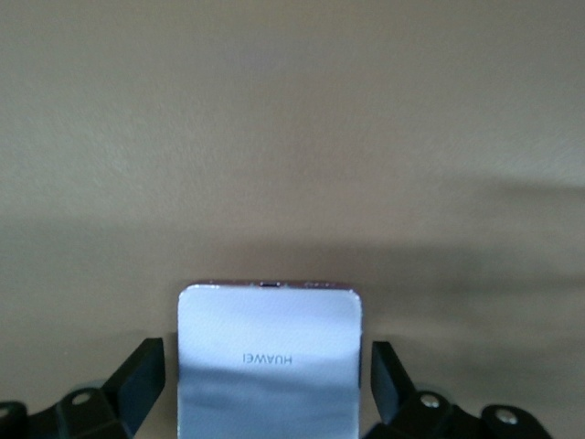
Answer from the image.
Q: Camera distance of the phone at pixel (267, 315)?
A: about 139 millimeters
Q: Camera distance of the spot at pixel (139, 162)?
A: about 153 millimeters
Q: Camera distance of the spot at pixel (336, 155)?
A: about 156 millimeters
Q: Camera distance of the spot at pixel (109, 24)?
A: about 151 millimeters
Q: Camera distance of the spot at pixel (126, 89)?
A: about 152 millimeters
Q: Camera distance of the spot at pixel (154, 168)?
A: about 153 millimeters
